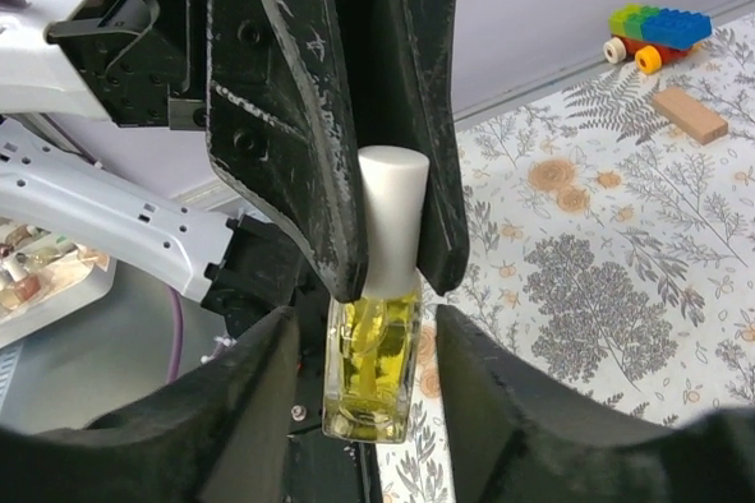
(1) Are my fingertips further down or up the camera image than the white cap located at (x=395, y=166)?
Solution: down
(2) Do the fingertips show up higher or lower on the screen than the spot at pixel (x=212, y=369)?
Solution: higher
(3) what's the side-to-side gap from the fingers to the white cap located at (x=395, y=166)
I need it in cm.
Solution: right by 0.6 cm
